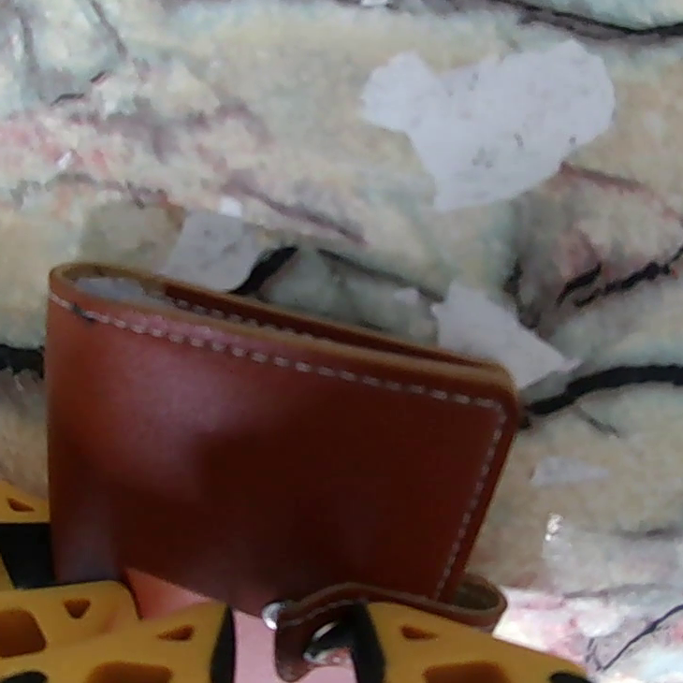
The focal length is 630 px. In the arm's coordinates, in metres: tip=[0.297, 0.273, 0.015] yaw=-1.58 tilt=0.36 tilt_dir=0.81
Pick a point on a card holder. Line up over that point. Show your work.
Card holder: pixel (251, 455)
Spot straight below the gripper: (317, 576)
Gap right in the image ≈ -0.010 m
Gap up in the image ≈ 0.022 m
Image right, in the arm's axes = (cos(yaw), sin(yaw)) = (cos(-1.58), sin(-1.58)) = (-0.009, -1.000)
Image up, in the arm's axes = (-sin(yaw), cos(yaw)) = (1.000, -0.009)
Move = gap right · image right + gap up · image up = -0.010 · (-0.009, -1.000) + 0.022 · (1.000, -0.009) = (0.022, 0.010) m
Target = tip + move = (0.297, 0.273) + (0.022, 0.010) = (0.319, 0.283) m
Length of the move = √(0.022² + 0.010²) = 0.024 m
Lined up before the move (within 0.02 m)? 0.024 ≥ 0.02, so no
